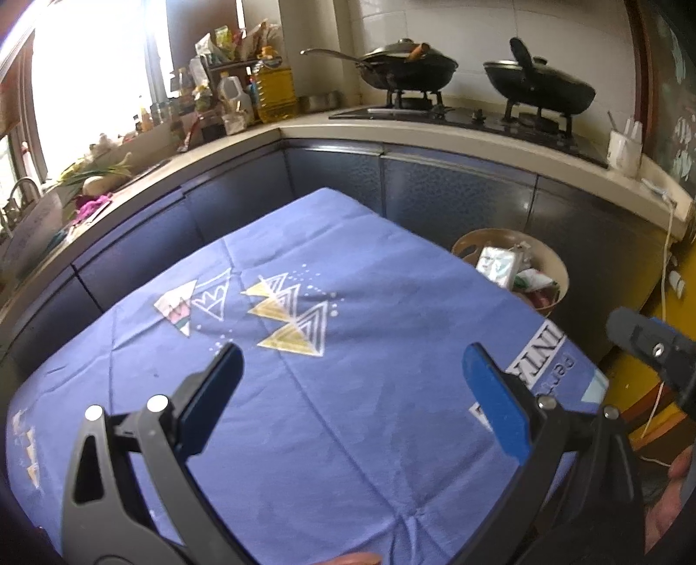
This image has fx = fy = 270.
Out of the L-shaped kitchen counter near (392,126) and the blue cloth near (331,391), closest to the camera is the blue cloth.
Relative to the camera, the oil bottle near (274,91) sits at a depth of 84.2 cm.
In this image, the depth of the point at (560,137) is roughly 44.3 cm.
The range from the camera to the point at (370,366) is 25.0 cm.
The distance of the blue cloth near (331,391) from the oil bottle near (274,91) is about 107.0 cm.
